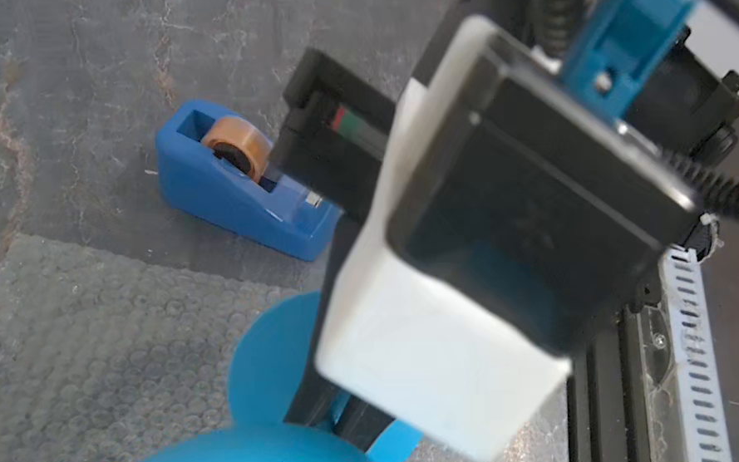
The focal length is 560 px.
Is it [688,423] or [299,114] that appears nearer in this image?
[299,114]

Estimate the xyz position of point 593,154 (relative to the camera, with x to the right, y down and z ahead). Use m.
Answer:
(0.026, -0.008, 0.062)

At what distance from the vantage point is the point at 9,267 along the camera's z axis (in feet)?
1.237

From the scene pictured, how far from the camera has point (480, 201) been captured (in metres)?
0.063

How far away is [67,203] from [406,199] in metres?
0.398

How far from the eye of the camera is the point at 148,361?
0.357 metres

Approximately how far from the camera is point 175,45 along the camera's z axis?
1.669 feet

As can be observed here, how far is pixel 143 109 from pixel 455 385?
0.445 metres

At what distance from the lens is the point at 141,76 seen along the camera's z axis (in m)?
0.483

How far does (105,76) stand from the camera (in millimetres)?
479

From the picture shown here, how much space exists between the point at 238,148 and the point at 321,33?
0.203m

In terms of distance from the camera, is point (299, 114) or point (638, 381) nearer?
point (299, 114)

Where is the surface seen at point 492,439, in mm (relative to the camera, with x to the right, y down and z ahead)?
(16, 26, 69)

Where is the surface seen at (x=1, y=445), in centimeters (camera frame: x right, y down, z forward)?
(-19.3, 11.0, 32.1)

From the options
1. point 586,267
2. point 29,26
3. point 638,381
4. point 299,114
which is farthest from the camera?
point 29,26

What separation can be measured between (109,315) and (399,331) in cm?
34.2

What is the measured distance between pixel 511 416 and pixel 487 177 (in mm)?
28

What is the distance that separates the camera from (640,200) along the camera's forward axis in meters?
0.062

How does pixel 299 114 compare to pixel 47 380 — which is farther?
pixel 47 380

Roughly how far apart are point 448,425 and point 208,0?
53.8cm

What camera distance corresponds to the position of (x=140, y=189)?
16.77 inches

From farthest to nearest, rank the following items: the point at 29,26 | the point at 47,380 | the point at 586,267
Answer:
the point at 29,26
the point at 47,380
the point at 586,267

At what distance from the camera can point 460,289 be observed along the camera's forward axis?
0.064 meters
